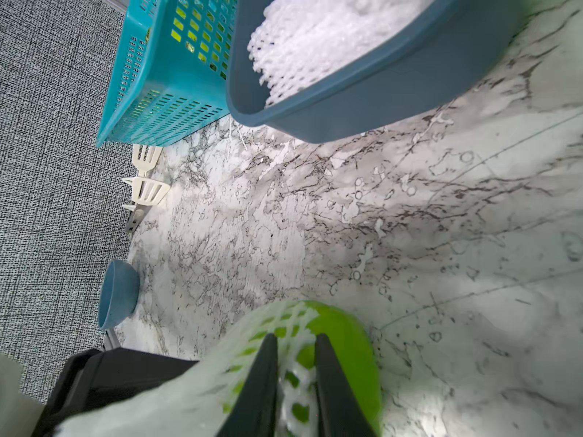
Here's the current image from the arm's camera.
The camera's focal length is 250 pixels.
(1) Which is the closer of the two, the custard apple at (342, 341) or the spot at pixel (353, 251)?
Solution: The custard apple at (342, 341).
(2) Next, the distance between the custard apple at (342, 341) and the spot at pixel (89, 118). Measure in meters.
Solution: 0.763 m.
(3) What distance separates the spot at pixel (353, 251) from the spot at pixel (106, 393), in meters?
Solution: 0.157 m.
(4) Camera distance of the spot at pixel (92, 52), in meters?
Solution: 0.604 m.
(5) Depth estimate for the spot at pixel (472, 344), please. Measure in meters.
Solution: 0.106 m.
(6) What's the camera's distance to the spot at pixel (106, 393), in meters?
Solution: 0.138 m.
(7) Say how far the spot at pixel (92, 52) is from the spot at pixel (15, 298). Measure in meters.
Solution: 0.547 m.
